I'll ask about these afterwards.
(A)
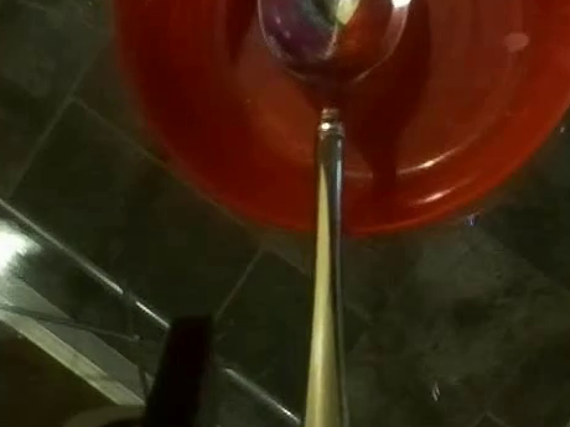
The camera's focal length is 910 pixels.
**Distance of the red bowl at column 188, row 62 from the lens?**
26.6cm

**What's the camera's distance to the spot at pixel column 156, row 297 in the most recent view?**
107.9cm

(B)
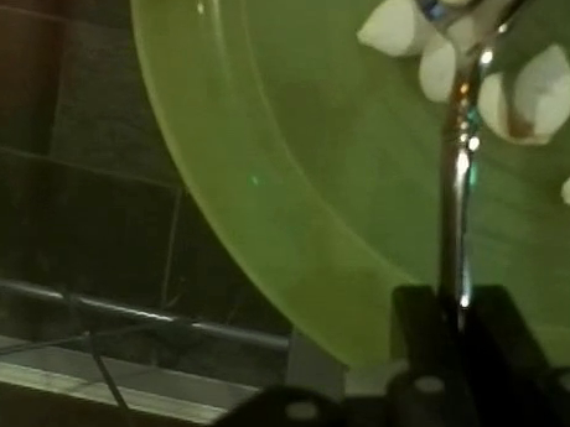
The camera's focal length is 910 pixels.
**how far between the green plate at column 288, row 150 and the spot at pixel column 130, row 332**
87.6cm

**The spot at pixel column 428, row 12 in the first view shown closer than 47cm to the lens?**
yep

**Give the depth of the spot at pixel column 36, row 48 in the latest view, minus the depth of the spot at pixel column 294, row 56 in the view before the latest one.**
77.6cm

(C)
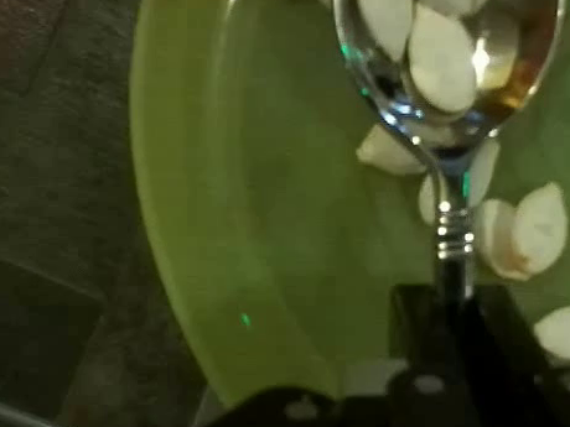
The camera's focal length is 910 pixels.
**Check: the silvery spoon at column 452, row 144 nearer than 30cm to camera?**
yep

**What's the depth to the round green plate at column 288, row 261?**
18.5cm

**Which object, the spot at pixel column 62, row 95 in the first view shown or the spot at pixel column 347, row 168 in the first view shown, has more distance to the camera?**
the spot at pixel column 62, row 95 in the first view shown

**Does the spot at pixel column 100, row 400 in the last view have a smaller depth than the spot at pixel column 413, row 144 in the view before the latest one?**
nope

